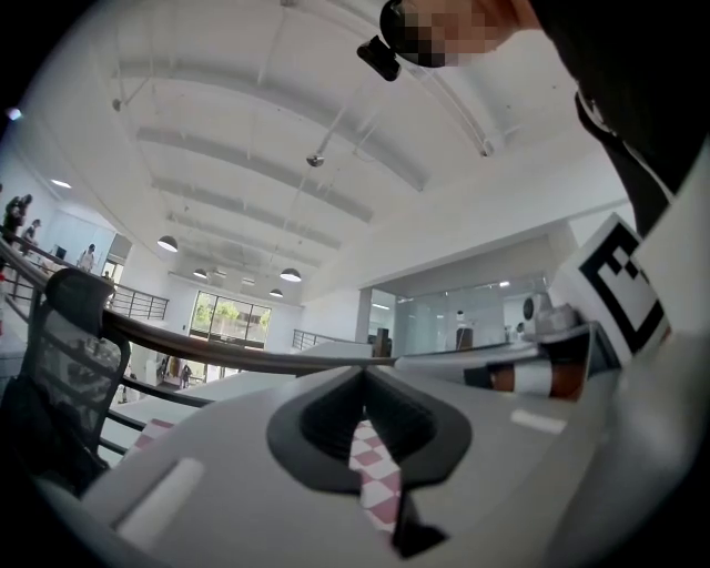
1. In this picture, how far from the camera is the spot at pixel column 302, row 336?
5157 mm
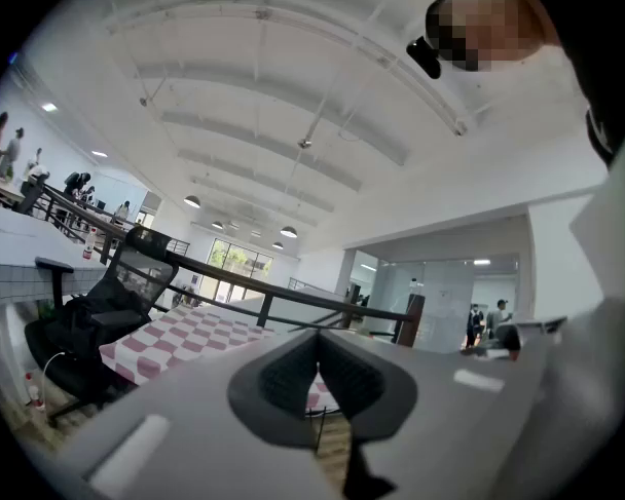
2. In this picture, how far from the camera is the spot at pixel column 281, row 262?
6306 mm
